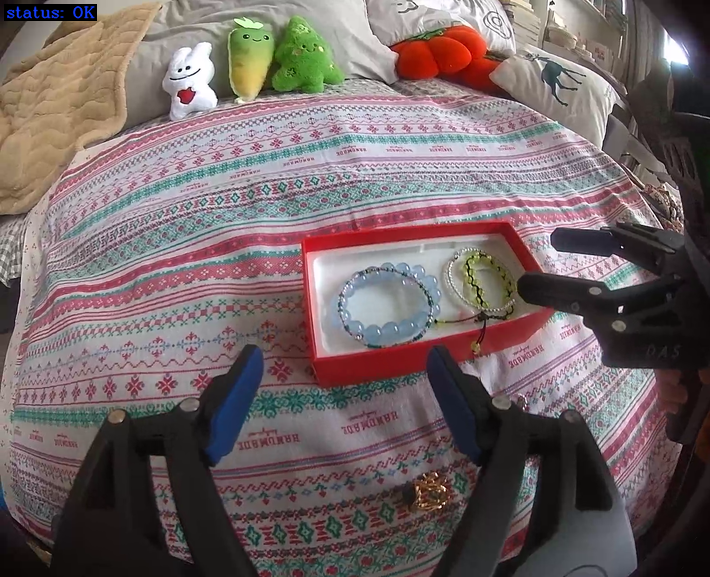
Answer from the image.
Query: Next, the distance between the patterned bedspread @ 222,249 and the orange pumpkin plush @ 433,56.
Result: 0.784 m or so.
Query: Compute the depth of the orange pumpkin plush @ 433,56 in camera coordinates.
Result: 0.555 m from the camera.
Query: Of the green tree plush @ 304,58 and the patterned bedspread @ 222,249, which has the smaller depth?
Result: The patterned bedspread sits closer.
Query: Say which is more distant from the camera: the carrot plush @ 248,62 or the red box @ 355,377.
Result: The farther one is the carrot plush.
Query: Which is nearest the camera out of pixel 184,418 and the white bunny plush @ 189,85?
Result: I'd say pixel 184,418.
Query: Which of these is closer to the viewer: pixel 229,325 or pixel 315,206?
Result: Pixel 229,325, I think.
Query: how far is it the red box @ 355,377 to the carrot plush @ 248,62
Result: Somewhere around 0.608 m.
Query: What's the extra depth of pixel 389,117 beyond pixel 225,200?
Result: Something like 0.111 m.
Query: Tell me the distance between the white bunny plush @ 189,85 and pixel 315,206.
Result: They're about 0.462 m apart.
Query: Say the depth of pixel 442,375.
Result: Pixel 442,375 sits about 0.096 m away.
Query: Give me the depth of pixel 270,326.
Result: The camera is 0.196 m from pixel 270,326.
